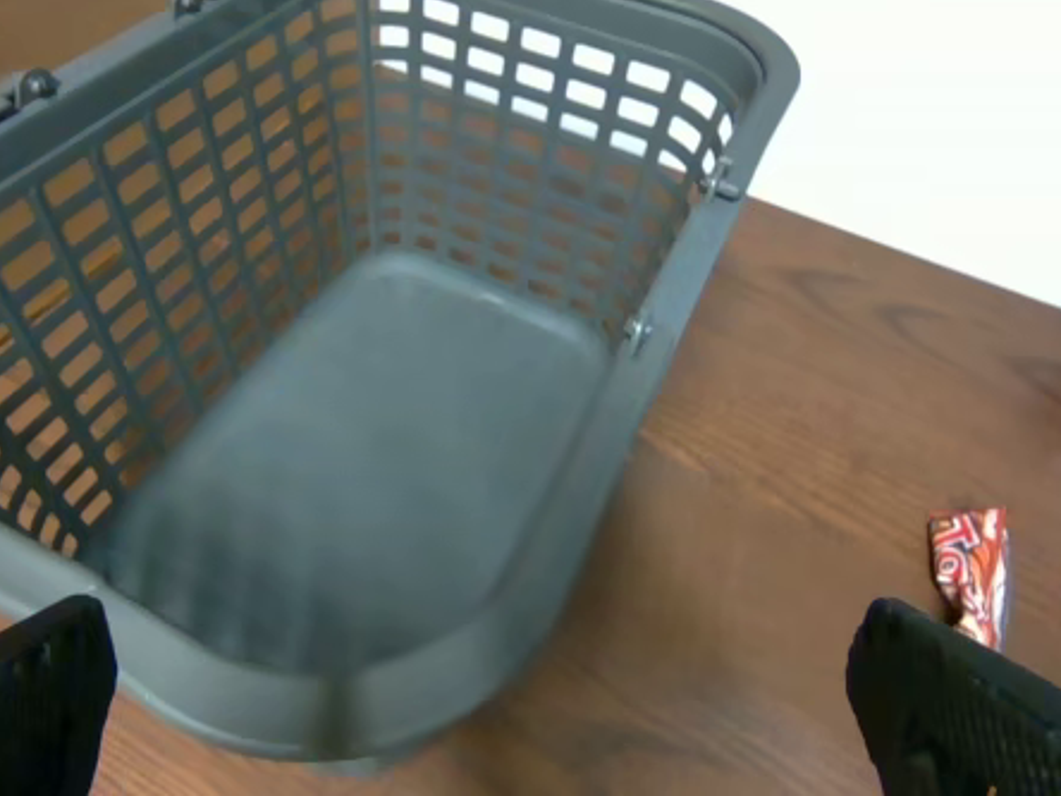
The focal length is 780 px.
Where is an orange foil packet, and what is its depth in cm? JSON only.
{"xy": [966, 534], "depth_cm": 50.3}
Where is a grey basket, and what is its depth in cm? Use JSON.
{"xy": [201, 338], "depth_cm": 50.4}
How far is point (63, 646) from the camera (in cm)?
8.9
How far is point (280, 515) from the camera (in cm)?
49.2
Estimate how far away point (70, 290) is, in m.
0.387
